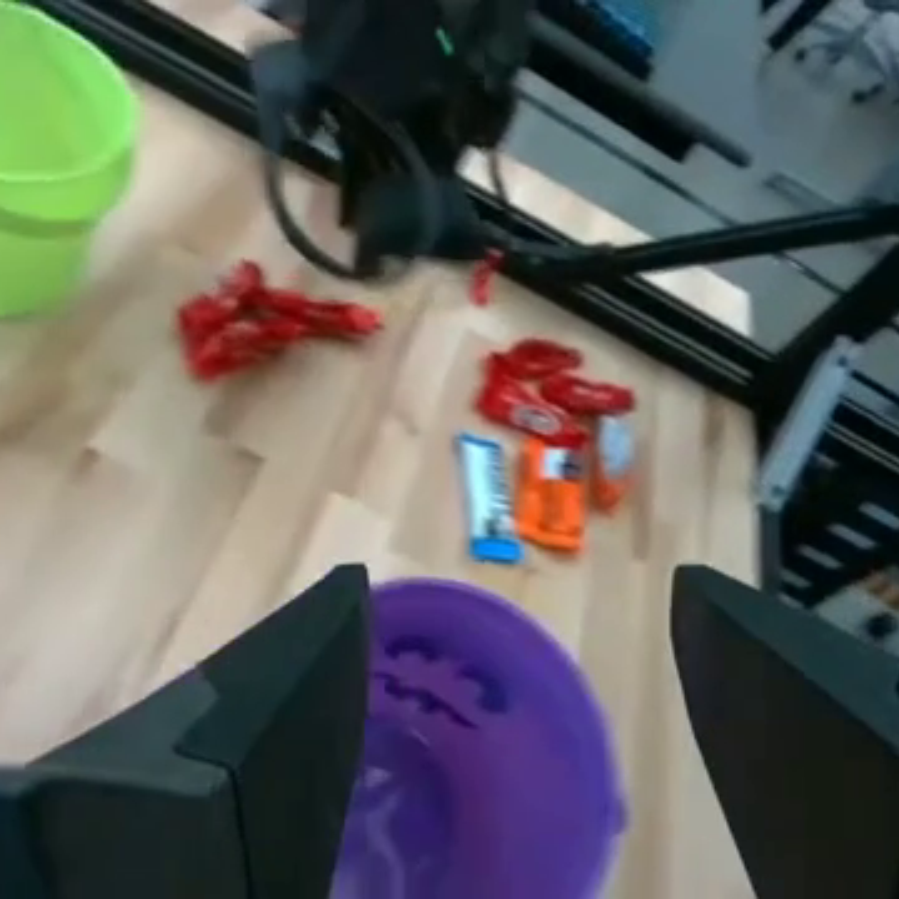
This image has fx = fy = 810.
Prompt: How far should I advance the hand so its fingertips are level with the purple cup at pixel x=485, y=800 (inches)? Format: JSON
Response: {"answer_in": 8.4}

